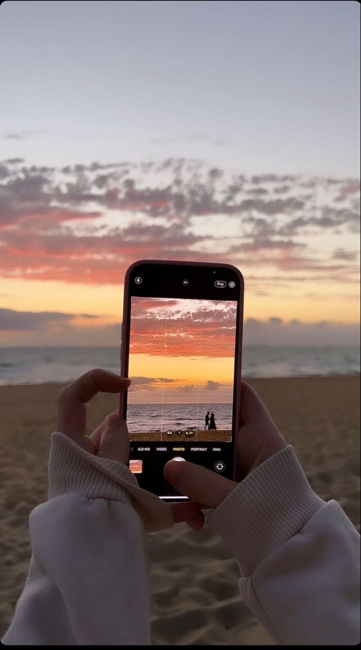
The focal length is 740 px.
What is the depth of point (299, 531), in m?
0.357
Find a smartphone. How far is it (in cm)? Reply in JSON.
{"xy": [182, 366], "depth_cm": 47.8}
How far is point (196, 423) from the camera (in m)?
0.471
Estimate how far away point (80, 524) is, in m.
0.336
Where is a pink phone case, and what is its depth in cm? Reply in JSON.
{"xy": [240, 327], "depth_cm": 47.9}
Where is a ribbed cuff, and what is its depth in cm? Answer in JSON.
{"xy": [266, 509], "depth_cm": 36.8}
